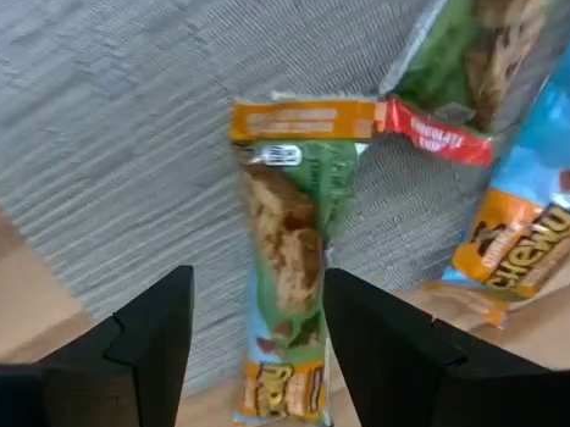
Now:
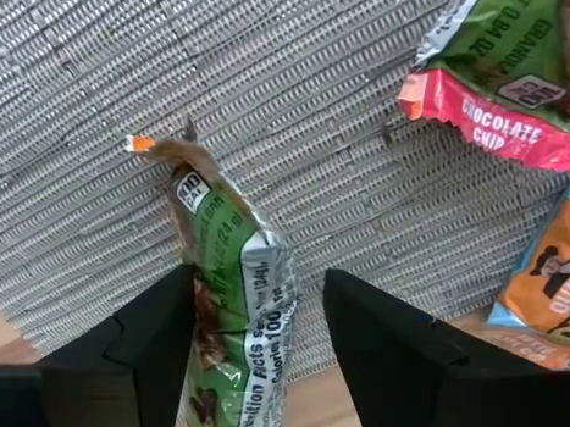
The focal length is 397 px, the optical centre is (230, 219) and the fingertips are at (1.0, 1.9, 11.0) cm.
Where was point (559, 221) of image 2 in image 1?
[486, 203]
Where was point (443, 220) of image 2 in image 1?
[406, 206]
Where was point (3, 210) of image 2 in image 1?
[81, 204]
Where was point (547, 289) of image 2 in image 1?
[480, 251]
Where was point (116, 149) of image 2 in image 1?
[171, 156]
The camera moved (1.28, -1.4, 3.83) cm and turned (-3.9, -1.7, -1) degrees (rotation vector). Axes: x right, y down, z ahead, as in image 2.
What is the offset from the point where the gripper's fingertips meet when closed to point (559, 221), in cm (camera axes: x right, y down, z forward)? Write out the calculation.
Match in image 1: (486, 203)
Lens distortion: small
Corrected for the turn = (486, 203) rotated by (3.9, 1.7, 1) degrees = (505, 180)
Disparity in x = 505 - 559 = -54 px
Pixels from centre = 505 - 230 = 275 px
Depth = (focal length * move right - pixels from centre * move ahead) / disparity = (397 * 1.28 - 275 * 3.83) / (-54) = (508.16 - 1053.25) / (-54) = -545.09 / (-54) = 10.1 cm
Right of the camera = (x - centre x) * depth / focal length = (559 - 230) * 10.1 / 397 = 8.4 cm
Down from the camera = (y - centre y) * depth / focal length = (221 - 219) * 10.1 / 397 = 0.1 cm
Offset = (right, down, depth) - fingertips = (8.4, 0.1, 10.1) - (1.0, 1.9, 11.0) = (7.4, -1.8, -0.9) cm
Would the fingertips close on that exact spot? no
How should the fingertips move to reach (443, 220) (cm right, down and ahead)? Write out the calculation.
Match in image 1: (406, 206)
Lens distortion: small
Corrected for the turn = (406, 206) rotated by (3.9, 1.7, 1) degrees = (422, 182)
Disparity in y = 182 - 220 = -38 px
Pixels from centre = 182 - 219 = -37 px
Depth = (focal length * move down - pixels from centre * move ahead) / disparity = (397 * (-1.4) - (-37) * 3.83) / (-38) = (-555.8 - (-141.71)) / (-38) = -414.09 / (-38) = 10.9 cm
Right of the camera = (x - centre x) * depth / focal length = (443 - 230) * 10.9 / 397 = 5.8 cm
Down from the camera = (y - centre y) * depth / focal length = (220 - 219) * 10.9 / 397 = 0.0 cm
Offset = (right, down, depth) - fingertips = (5.8, 0.0, 10.9) - (1.0, 1.9, 11.0) = (4.8, -1.9, -0.1) cm
Would the fingertips close on that exact spot? maybe
